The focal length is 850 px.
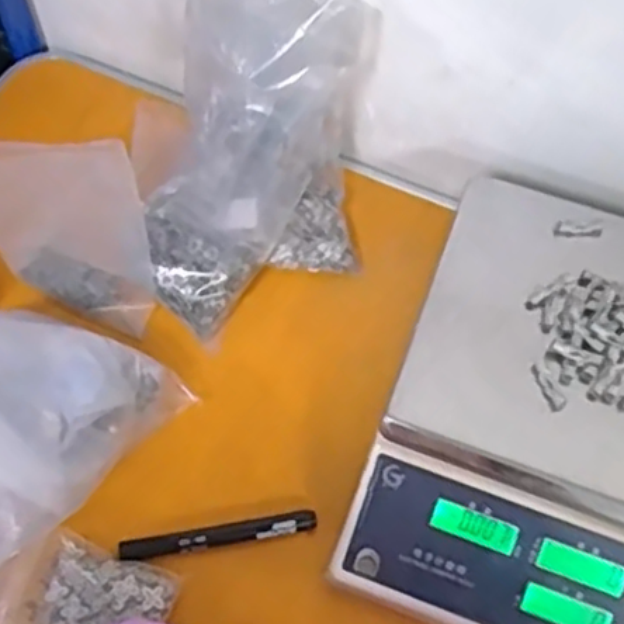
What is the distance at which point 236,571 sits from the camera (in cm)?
62.0

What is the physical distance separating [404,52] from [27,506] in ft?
1.415

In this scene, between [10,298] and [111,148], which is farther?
[10,298]

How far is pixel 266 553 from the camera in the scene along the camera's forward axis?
0.625m

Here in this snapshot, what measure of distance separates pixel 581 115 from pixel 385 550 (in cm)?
34.3

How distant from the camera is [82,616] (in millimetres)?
584

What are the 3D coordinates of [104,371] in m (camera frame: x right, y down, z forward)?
(-0.155, 0.045, 0.639)

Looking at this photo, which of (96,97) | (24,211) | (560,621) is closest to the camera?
(560,621)

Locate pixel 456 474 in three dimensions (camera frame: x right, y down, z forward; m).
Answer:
(0.096, 0.109, 0.578)

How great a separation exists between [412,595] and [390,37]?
0.412 meters

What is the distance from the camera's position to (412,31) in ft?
2.105

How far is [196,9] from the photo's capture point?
26.11 inches

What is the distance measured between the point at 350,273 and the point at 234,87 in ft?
0.606

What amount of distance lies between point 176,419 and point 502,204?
11.90 inches

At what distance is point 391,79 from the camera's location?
2.265 ft

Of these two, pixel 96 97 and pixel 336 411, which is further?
pixel 96 97

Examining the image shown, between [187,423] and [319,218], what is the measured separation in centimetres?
20.3

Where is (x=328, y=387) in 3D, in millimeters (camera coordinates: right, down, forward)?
(13, 60, 685)

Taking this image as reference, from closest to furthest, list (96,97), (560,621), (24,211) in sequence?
(560,621), (24,211), (96,97)

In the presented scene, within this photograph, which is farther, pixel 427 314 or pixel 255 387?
pixel 255 387

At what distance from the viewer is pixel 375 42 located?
65.8cm

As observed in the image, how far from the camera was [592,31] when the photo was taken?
1.853 feet

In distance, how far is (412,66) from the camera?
0.668 metres
